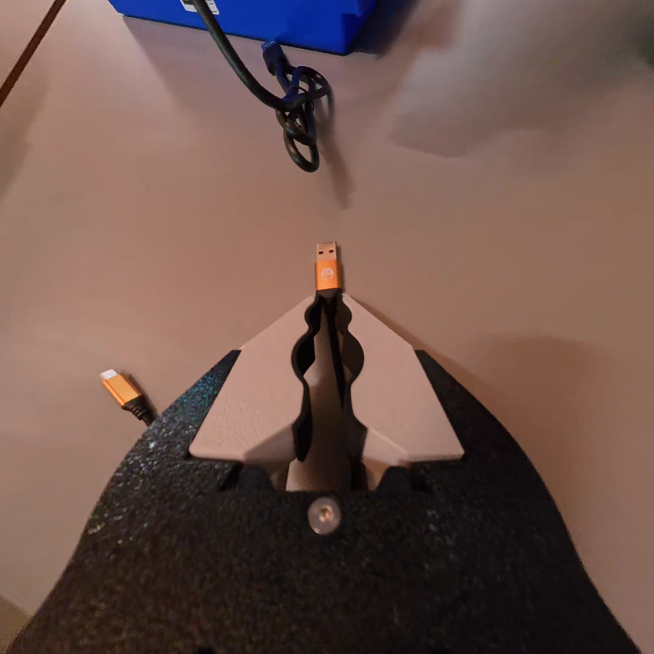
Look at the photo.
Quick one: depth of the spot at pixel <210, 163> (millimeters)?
203 mm.
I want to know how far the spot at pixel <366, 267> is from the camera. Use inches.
6.2 in.
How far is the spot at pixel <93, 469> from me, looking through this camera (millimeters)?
162 mm.
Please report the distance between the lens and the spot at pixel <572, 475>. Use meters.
0.115 m.
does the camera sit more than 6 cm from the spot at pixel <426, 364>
Yes.
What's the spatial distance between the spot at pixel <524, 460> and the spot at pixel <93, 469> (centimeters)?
21.5 cm.
